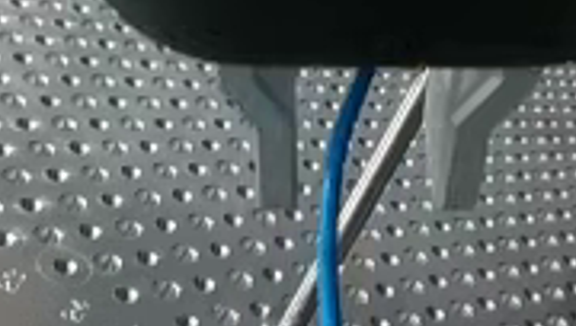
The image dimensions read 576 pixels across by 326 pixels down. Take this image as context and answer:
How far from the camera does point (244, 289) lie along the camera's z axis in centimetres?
32.0

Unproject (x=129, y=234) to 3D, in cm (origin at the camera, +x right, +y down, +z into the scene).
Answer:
(-5.2, 2.4, 32.0)

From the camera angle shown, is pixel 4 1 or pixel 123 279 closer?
pixel 123 279

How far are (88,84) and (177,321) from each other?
0.411 feet

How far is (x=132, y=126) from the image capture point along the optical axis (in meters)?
0.37

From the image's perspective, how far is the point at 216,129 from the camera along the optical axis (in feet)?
1.28

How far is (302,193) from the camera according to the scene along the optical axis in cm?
38.2

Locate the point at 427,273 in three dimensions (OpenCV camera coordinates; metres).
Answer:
(0.052, 0.042, 0.367)

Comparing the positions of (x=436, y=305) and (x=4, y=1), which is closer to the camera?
(x=436, y=305)

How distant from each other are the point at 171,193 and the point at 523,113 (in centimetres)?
26.0

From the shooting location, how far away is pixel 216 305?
305mm

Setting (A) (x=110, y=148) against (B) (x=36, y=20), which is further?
(B) (x=36, y=20)

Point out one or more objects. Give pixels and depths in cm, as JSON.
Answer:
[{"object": "thin plain post", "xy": [299, 311], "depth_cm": 29.2}]

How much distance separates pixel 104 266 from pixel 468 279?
14.8 centimetres

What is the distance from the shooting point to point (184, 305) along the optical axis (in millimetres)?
299

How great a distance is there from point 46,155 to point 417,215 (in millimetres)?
152

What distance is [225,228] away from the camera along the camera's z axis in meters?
0.34

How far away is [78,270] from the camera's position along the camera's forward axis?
29.3 cm
